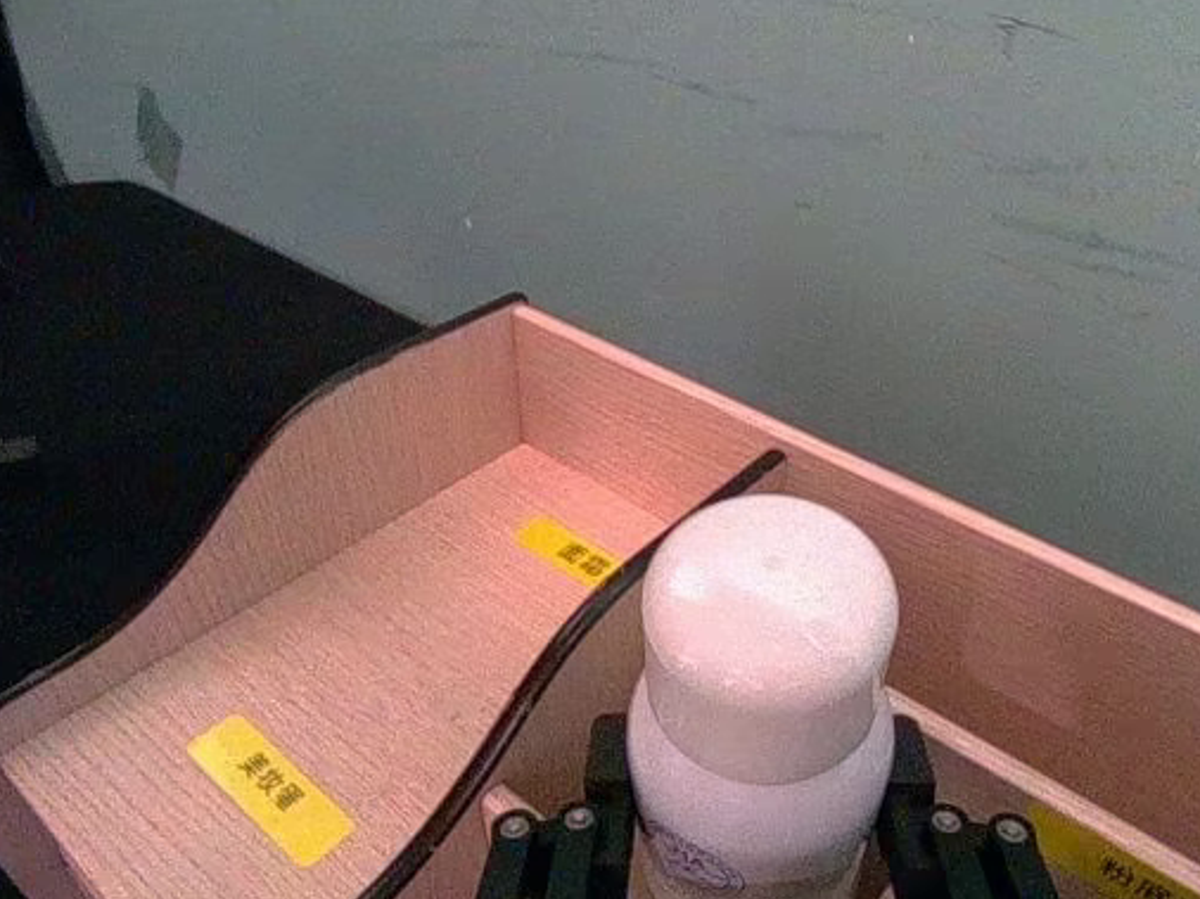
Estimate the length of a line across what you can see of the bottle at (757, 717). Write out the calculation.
Real size: about 3.9 cm
Opposite edges: (629, 713), (890, 723)
Size in the image = sqrt((890 - 629)^2 + (723 - 713)^2) = 261 px
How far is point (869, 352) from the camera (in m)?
0.377
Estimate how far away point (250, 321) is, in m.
0.558
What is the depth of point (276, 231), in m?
0.628
